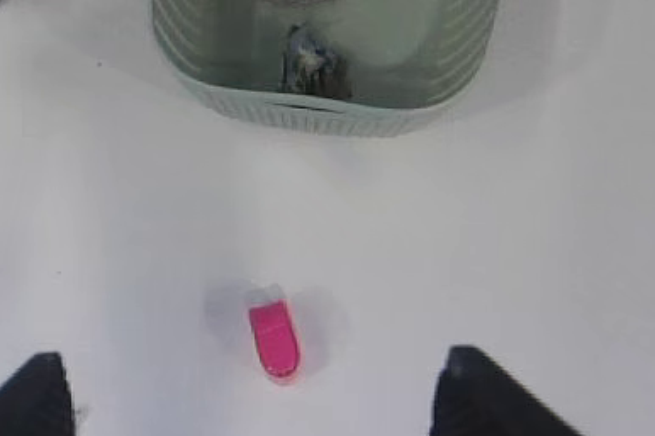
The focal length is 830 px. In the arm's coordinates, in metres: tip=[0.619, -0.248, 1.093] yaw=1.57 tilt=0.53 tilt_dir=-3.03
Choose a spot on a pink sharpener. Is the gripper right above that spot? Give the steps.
Pink sharpener: at (272, 323)
Going straight down, the gripper lands at: (274, 308)
Offset right in the picture: about -0.001 m
Offset up in the picture: about -0.007 m
Picture right, in the arm's axes = (cos(yaw), sin(yaw)) = (cos(1.57), sin(1.57)) = (0.001, 1.000)
Picture up, in the arm's axes = (-sin(yaw), cos(yaw)) = (-1.000, 0.001)
Move = offset right * picture right + offset up * picture up = -0.001 * (0.001, 1.000) + (-0.007) * (-1.000, 0.001) = (0.007, -0.001) m
New position = tip + move = (0.619, -0.248) + (0.007, -0.001) = (0.626, -0.249) m
Length of the move = sqrt(0.007^2 + (-0.001)^2) = 0.007 m
Lined up (within 0.02 m)? 0.007 < 0.02, so yes
